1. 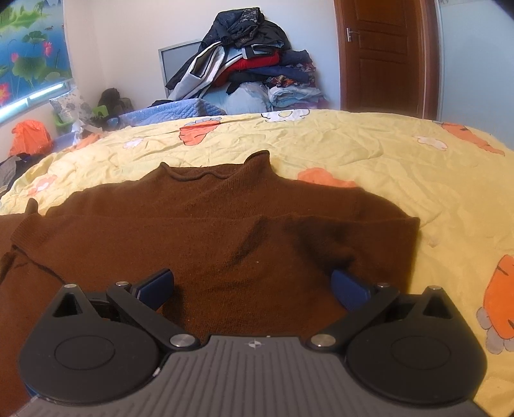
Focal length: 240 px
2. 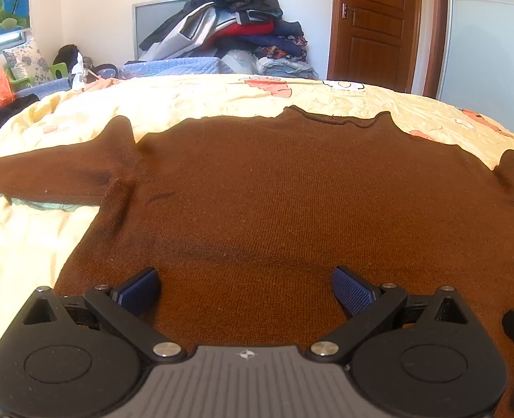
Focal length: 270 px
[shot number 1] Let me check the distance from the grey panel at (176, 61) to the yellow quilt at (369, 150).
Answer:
approximately 243.9 centimeters
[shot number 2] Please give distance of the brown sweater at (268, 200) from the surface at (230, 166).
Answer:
approximately 5.6 centimeters
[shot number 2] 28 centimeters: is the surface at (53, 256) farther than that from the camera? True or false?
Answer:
false
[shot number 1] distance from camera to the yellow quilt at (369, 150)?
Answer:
approximately 29.8 centimeters
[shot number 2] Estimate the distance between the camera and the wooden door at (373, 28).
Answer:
approximately 184.4 centimeters
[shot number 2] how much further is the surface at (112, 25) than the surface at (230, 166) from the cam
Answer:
approximately 160.0 centimeters
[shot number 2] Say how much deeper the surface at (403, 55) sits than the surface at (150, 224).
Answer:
approximately 178.6 centimeters
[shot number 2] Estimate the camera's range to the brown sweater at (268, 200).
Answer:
approximately 19.7 centimeters
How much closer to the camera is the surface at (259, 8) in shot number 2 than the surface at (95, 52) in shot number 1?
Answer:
40.5 centimeters
